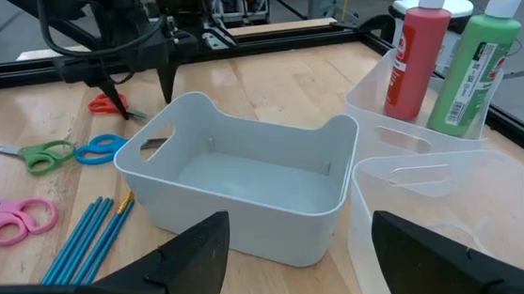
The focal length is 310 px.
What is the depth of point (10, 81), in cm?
52.4
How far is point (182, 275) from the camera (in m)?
0.066
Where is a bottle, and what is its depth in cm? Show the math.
Location: (489, 34)
Edges: (455, 54), (497, 74)
Apparent size = √((497 − 455)² + (74 − 54)²) = 47 px
Actual size ≈ 4.9 cm
Distance = focal length × actual size / apparent size = 310 × 4.9 / 47 = 32.3 cm
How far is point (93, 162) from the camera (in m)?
0.369
